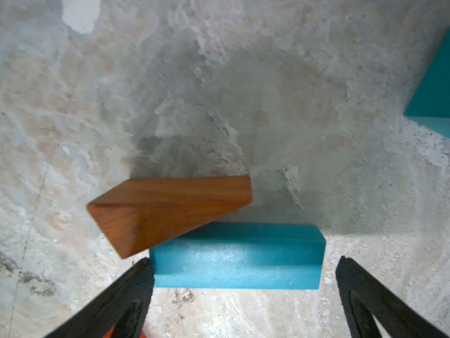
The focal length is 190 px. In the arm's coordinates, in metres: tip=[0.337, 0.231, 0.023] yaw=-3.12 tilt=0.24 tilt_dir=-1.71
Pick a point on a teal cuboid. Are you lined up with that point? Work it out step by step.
Teal cuboid: pixel (237, 254)
Where the gripper would land: (245, 275)
Offset right in the image ~ -0.004 m
Offset up in the image ~ 0.012 m
Image right, in the arm's axes = (cos(yaw), sin(yaw)) = (cos(-3.12), sin(-3.12)) = (-1.000, -0.022)
Image up, in the arm's axes = (-sin(yaw), cos(yaw)) = (0.022, -1.000)
Move = offset right * image right + offset up * image up = -0.004 * (-1.000, -0.022) + 0.012 * (0.022, -1.000) = (0.004, -0.012) m
Target = tip + move = (0.337, 0.231) + (0.004, -0.012) = (0.341, 0.219) m
Length of the move = sqrt(0.004**2 + (-0.012)**2) = 0.013 m
Lined up (within 0.02 m)? 0.013 < 0.02, so yes
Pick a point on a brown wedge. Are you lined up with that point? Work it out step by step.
Brown wedge: pixel (169, 210)
Where the gripper would land: (245, 275)
Offset right in the image ~ -0.031 m
Offset up in the image ~ 0.038 m
Image right, in the arm's axes = (cos(yaw), sin(yaw)) = (cos(-3.12), sin(-3.12)) = (-1.000, -0.022)
Image up, in the arm's axes = (-sin(yaw), cos(yaw)) = (0.022, -1.000)
Move = offset right * image right + offset up * image up = -0.031 * (-1.000, -0.022) + 0.038 * (0.022, -1.000) = (0.032, -0.037) m
Target = tip + move = (0.337, 0.231) + (0.032, -0.037) = (0.369, 0.194) m
Length of the move = sqrt(0.032**2 + (-0.037)**2) = 0.049 m
Lined up (within 0.02 m)? 0.049 >= 0.02, so no
